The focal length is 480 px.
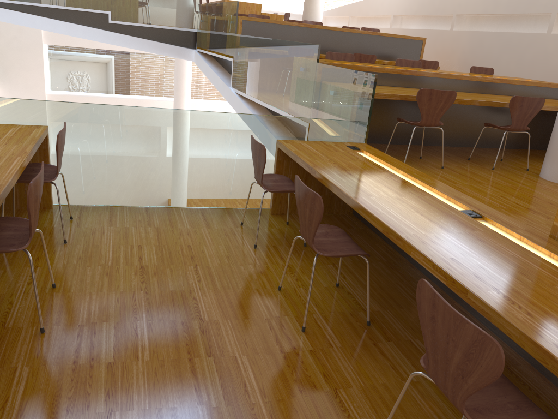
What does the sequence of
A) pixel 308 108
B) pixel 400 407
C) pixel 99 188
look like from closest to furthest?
1. pixel 400 407
2. pixel 99 188
3. pixel 308 108

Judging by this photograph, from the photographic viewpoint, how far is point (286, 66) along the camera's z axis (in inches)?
214

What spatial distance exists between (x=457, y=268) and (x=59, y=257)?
2223 millimetres

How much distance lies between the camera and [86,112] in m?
3.44

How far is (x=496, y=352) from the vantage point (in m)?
1.21

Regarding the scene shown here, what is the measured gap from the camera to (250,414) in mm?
1833

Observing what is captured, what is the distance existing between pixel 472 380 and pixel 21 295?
2.14 meters

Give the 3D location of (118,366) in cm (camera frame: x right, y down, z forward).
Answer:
(-67, 65, 201)

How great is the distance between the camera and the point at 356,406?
193 centimetres

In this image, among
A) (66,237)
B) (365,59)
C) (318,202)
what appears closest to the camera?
(318,202)

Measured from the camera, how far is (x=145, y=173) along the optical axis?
145 inches

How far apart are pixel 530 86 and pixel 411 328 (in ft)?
14.1

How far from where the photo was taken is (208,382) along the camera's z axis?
1.97 m

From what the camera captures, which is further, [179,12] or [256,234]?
[179,12]

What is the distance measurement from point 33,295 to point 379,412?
1764mm

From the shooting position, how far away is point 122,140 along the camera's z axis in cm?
356

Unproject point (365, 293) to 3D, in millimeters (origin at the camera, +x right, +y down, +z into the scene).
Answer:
(504, 488, 2818)

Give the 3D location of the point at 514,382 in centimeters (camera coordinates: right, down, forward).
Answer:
(106, 78, 218)

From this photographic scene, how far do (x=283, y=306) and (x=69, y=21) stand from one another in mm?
8427

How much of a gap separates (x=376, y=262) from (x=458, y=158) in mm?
2201

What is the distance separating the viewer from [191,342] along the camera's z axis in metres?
2.21

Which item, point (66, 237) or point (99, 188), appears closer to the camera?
point (66, 237)

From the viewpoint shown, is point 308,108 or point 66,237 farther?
point 308,108
